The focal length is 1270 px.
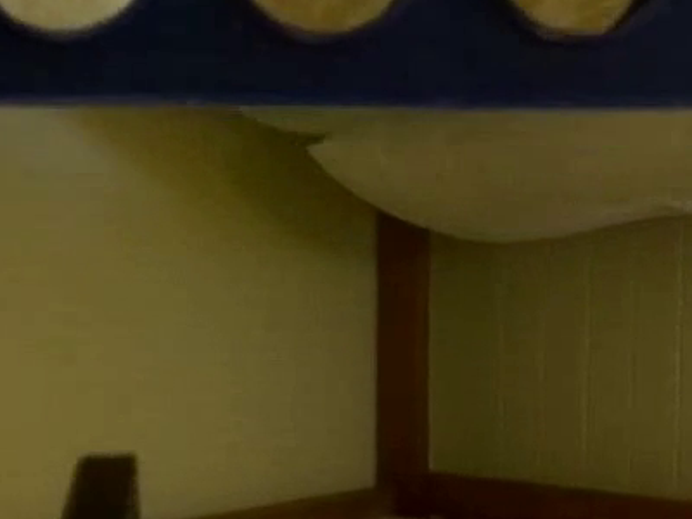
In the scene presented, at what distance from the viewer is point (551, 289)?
192.8 cm

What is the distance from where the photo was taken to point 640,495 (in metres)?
1.835

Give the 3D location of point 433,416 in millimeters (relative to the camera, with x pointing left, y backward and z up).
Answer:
(-138, -2047, -254)

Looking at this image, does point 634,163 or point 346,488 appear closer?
point 634,163

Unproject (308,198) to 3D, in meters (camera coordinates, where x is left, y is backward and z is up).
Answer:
(0.060, -1.991, 0.094)

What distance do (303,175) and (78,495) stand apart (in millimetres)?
1844

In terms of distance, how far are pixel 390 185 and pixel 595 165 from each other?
312 millimetres

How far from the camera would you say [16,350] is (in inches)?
60.82

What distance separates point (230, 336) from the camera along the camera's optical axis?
6.060 feet

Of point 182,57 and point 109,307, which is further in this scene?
point 109,307

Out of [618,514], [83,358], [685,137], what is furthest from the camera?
[618,514]

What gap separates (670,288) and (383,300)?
475 mm

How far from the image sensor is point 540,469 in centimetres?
192.6

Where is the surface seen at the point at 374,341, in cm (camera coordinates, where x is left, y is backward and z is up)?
(-4.5, -211.7, -13.8)

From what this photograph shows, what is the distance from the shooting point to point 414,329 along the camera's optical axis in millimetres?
2051

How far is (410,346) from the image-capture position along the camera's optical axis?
2.051 metres

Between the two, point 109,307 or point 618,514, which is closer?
point 109,307

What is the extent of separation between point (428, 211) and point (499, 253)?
0.290 metres

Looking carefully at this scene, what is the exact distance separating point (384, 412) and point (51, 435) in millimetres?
656

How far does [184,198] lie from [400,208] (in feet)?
0.990

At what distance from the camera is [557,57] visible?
0.173m

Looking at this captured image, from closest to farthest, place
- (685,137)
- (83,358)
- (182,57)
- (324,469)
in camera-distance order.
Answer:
1. (182,57)
2. (685,137)
3. (83,358)
4. (324,469)

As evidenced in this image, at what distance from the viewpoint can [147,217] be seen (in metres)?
1.720
